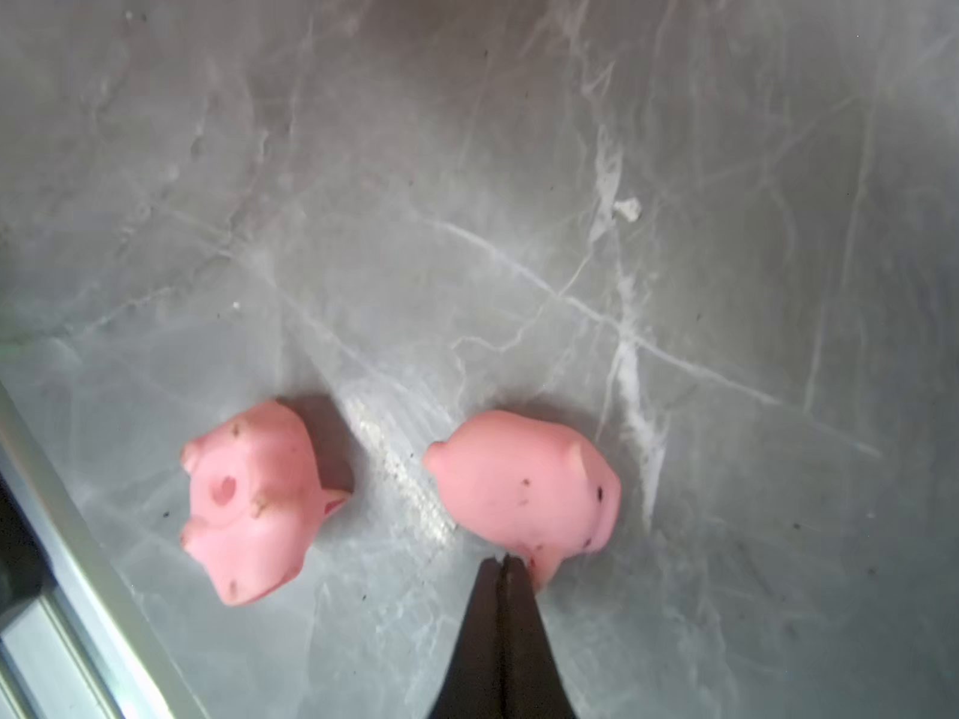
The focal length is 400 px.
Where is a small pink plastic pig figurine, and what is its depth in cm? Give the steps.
Location: (260, 500)
Edge pixels: (209, 433), (300, 571)
Span in the image = √((300 - 209)² + (571 - 433)²) = 165 px
Physical span ≈ 4.1 cm
Depth = focal length · physical span / span in the image = 400 · 4.1 / 165 = 9.9 cm
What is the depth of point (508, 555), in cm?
9.1
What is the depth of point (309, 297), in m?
0.13
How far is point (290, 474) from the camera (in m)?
0.11
